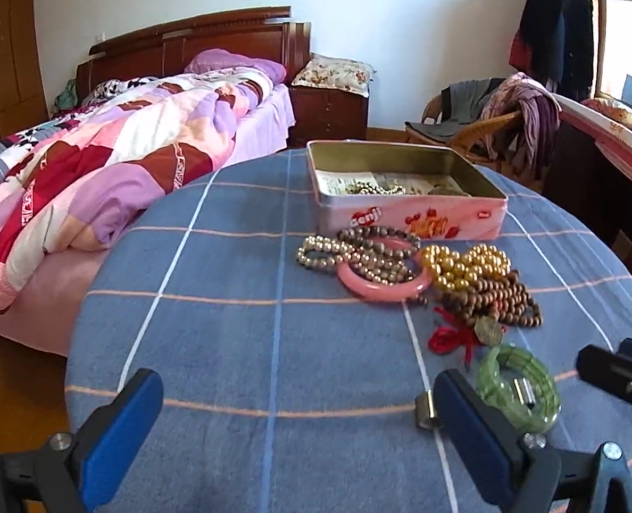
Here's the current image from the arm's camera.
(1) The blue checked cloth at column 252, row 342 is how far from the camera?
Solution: Its depth is about 19.9 centimeters.
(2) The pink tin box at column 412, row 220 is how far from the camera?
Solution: Its depth is about 28.6 centimeters.
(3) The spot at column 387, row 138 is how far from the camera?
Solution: Its depth is about 237.4 centimeters.
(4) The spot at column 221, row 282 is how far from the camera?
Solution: Its depth is about 24.3 centimeters.
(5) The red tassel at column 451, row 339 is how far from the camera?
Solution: Its depth is about 20.1 centimeters.
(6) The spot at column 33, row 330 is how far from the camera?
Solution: Its depth is about 60.8 centimeters.
